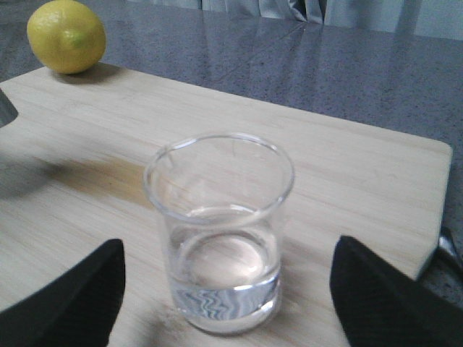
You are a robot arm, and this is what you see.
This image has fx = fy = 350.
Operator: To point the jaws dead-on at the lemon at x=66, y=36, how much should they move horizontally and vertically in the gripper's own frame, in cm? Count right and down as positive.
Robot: (-13.9, -6.7)
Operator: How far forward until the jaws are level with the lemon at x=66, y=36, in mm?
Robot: 225
